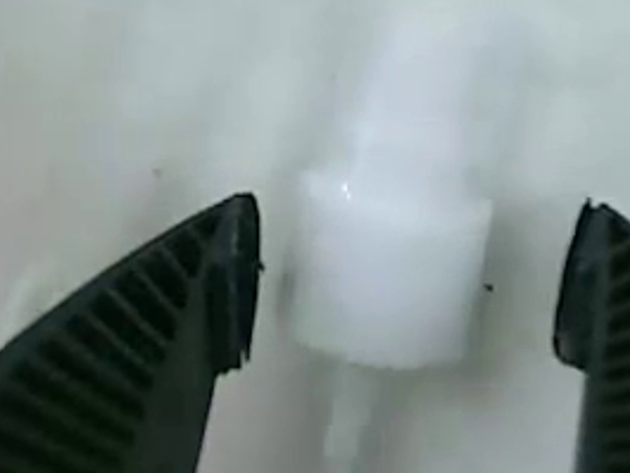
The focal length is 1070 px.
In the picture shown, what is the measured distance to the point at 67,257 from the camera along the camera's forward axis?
0.521ft

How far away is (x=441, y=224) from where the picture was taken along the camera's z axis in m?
0.137

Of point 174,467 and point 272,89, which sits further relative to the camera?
point 272,89

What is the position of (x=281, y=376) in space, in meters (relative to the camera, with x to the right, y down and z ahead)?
(-0.005, 0.020, 0.156)

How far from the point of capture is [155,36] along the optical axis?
147mm

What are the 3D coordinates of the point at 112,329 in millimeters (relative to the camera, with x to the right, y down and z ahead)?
(-21, 9, 112)

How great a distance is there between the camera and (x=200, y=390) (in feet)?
0.400

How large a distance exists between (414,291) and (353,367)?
0.067ft

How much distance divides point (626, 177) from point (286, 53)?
0.157 feet

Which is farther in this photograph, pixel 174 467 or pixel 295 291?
pixel 295 291

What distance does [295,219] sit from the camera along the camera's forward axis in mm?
146

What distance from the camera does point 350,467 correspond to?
0.517 feet

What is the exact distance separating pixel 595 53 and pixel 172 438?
7.1cm

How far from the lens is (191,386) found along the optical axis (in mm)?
118

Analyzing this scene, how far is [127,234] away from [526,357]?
0.059m

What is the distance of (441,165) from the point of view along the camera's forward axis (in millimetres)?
139

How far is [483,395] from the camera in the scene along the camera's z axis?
0.494ft

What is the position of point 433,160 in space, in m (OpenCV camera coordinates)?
(0.015, -0.010, 0.139)

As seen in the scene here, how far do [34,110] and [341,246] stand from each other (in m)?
0.050
